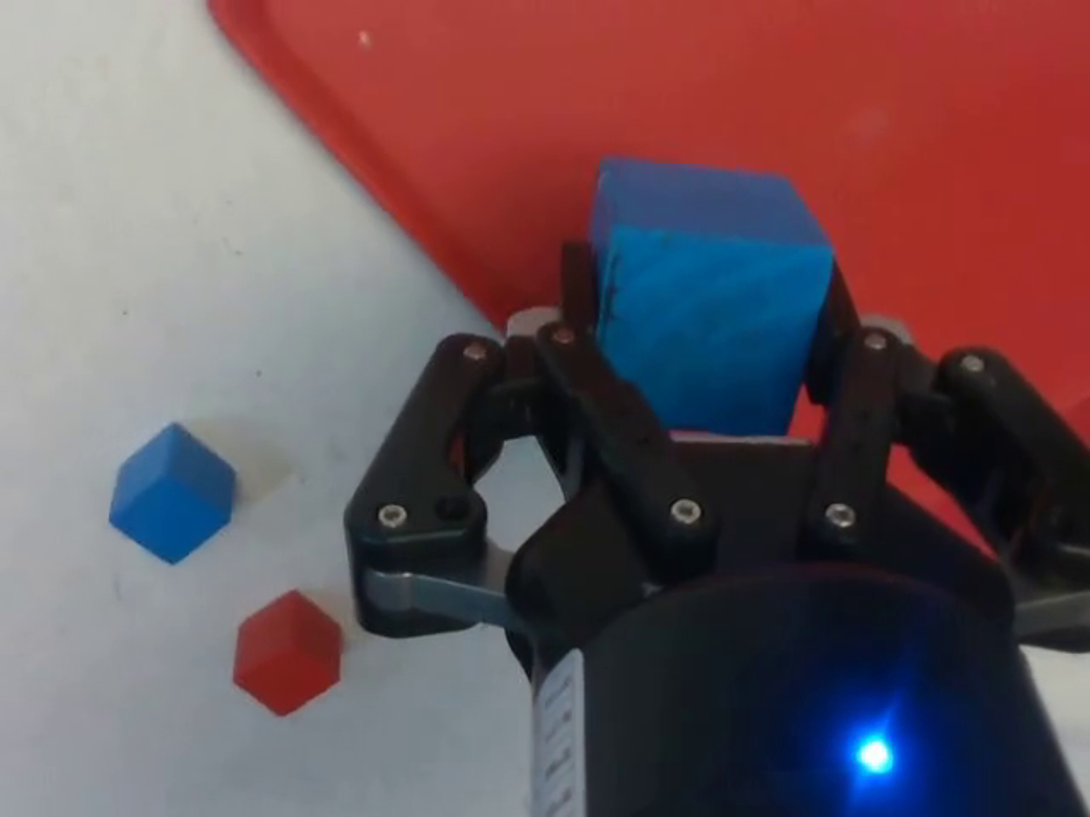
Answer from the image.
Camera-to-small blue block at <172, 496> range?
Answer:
Roughly 334 mm.
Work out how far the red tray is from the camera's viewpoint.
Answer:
The depth is 337 mm.
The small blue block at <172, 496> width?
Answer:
39 mm or so.
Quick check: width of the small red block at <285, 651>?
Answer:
I'd put it at 40 mm.
